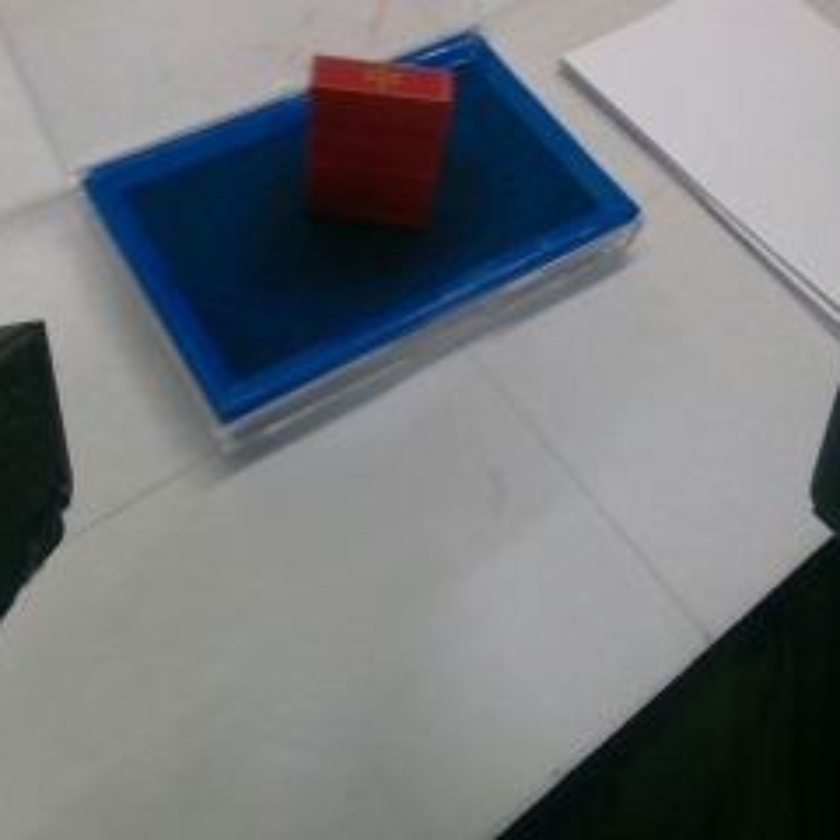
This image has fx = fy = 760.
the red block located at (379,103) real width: 33 millimeters
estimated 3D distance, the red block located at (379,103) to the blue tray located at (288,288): 50 millimeters
